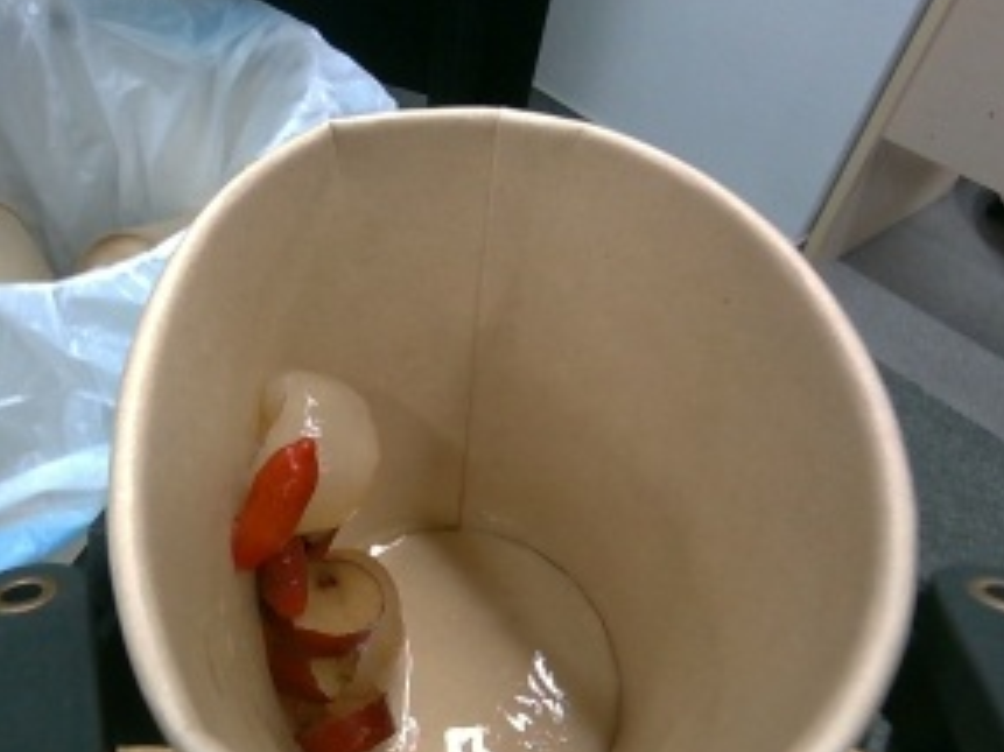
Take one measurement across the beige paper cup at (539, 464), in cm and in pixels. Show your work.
True size: about 7.5 cm
Opposite edges: (114, 461), (904, 467)
Size in pixels = sqrt((904 - 114)^2 + (467 - 461)^2) = 790 px
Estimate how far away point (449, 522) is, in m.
0.182
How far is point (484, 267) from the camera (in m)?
0.129
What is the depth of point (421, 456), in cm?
16.9
